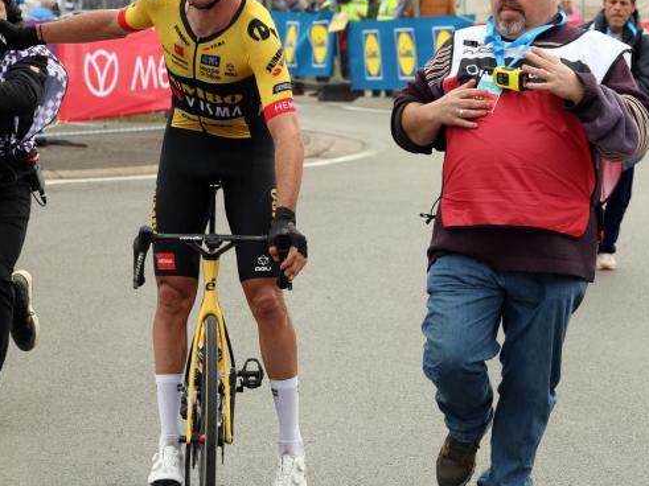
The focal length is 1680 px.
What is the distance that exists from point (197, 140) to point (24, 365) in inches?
109

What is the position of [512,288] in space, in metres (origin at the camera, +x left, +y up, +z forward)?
(-0.59, -0.14, 5.27)

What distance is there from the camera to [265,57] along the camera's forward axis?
215 inches

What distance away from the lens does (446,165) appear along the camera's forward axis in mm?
5253

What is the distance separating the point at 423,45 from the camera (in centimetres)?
2348

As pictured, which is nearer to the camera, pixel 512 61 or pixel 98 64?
pixel 512 61

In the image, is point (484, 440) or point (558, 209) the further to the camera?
point (484, 440)

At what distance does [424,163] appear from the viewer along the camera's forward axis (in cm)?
1709

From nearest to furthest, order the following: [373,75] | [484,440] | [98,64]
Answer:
[484,440]
[98,64]
[373,75]

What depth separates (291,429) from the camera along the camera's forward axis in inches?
225

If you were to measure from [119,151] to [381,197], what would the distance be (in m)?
3.98

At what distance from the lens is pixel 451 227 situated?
207 inches

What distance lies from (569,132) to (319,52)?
21.4 metres

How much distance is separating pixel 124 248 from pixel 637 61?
3.66 m

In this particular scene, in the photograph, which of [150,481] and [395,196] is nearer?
[150,481]

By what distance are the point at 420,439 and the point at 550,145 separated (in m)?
1.96

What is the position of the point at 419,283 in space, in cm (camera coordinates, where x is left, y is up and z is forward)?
(-59, -25, 1037)

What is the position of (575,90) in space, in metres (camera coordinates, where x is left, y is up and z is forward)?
(-0.73, 0.44, 4.89)

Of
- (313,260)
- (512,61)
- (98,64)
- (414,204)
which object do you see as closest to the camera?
(512,61)

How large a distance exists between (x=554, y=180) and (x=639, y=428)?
6.92 feet

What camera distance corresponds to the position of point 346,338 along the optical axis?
869 cm

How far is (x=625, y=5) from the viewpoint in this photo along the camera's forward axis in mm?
10477

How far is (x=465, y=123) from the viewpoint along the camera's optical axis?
5.09 m
